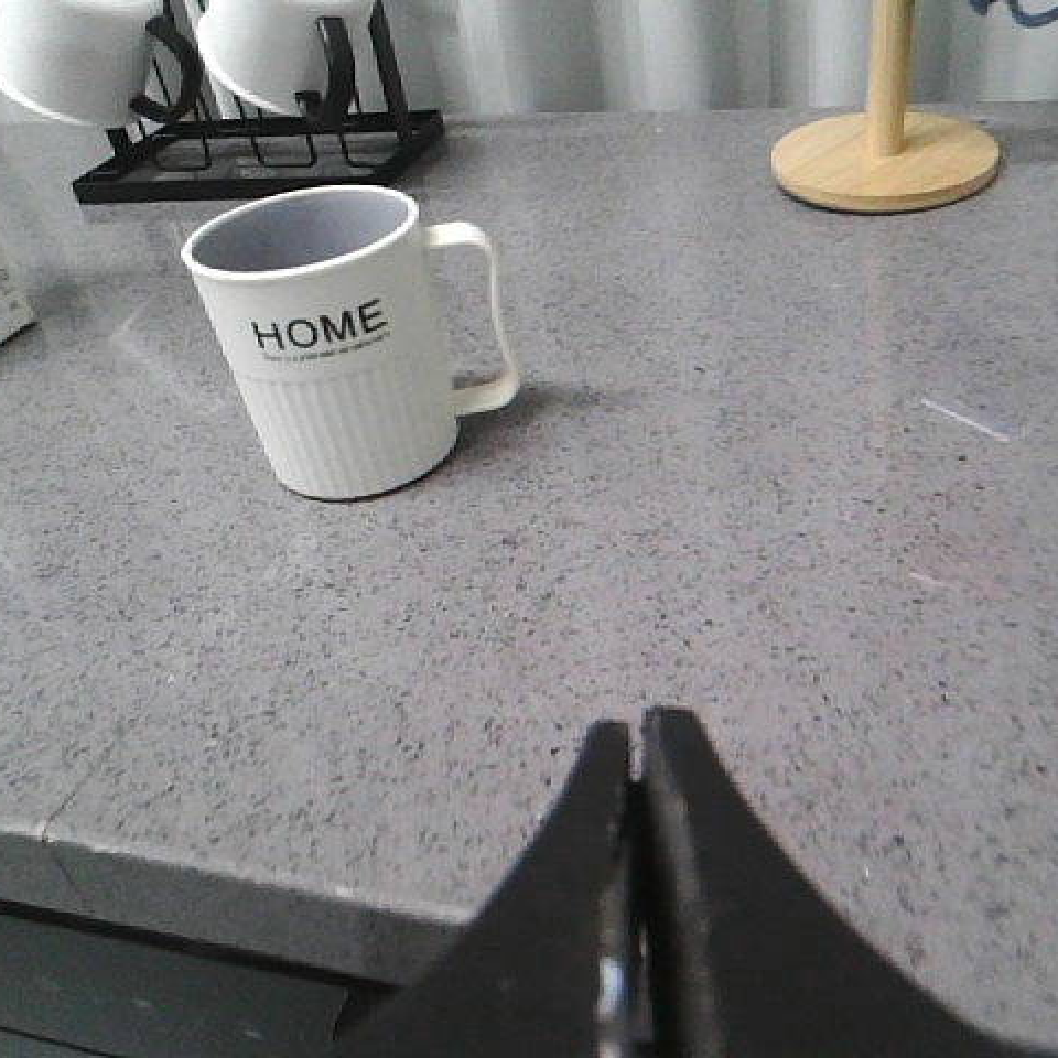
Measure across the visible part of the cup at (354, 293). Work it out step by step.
Actual size ≈ 11.5 cm
Endpoints: (311, 190), (429, 469)
Size in the image = sqrt((429 - 311)^2 + (469 - 190)^2) = 303 px
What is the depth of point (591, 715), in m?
0.316
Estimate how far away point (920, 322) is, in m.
0.487
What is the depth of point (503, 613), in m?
0.357
